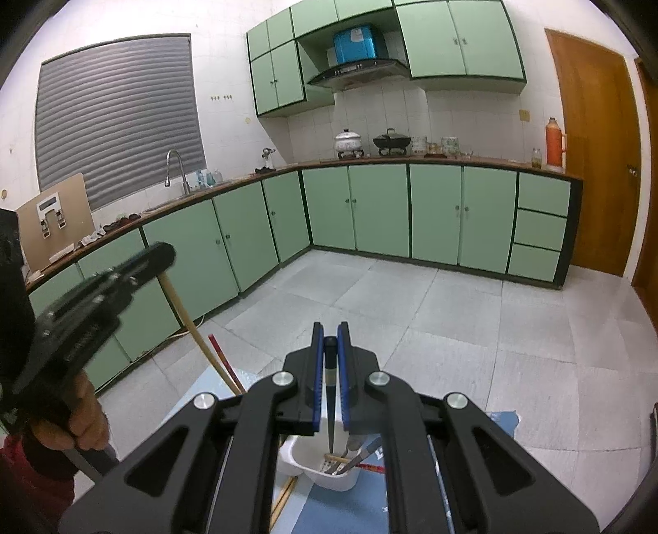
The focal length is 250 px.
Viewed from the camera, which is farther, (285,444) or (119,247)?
(119,247)

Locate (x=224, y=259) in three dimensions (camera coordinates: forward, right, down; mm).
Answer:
(1567, -695, -59)

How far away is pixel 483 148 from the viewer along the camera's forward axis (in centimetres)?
155.3

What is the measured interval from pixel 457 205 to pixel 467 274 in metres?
0.506

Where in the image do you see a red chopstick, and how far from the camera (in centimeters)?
(223,358), 25.4 centimeters

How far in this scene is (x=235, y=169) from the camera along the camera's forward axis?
82.72 inches

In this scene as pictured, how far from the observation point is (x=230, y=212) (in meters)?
1.549

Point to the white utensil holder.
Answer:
(320, 463)

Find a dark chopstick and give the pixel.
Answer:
[330, 411]

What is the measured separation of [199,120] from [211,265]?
4.291ft

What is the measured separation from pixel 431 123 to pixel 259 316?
197.8 cm

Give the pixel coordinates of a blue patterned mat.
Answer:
(341, 513)

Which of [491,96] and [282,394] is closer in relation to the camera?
[282,394]

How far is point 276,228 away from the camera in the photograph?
6.396 ft

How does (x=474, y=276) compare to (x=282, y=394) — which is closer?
(x=282, y=394)

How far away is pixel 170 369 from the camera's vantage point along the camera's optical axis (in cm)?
114.1

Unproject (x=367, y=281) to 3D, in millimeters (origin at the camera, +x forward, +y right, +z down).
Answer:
(1725, 257, 91)

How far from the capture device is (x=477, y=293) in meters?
1.398

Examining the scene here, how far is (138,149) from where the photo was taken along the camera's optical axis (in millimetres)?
1324

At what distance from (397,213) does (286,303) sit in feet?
3.247

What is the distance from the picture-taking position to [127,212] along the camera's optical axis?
1374mm
